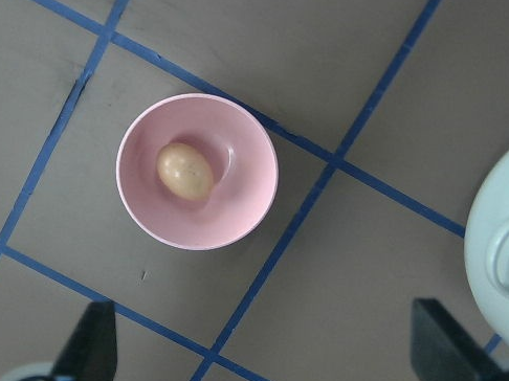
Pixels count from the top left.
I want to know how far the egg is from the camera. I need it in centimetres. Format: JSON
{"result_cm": 42.4}

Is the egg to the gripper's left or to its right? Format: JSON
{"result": "left"}

